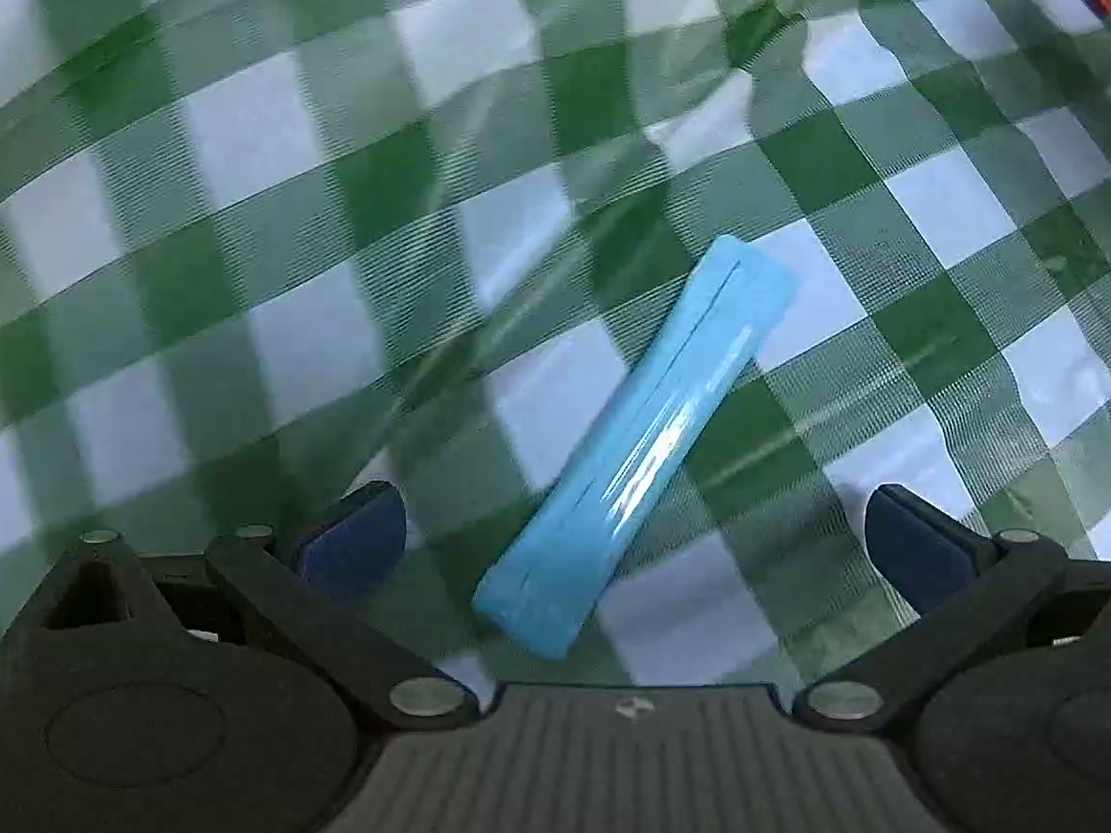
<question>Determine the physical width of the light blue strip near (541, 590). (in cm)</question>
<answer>2.0 centimetres</answer>
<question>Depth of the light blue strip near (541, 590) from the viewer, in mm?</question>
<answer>141 millimetres</answer>
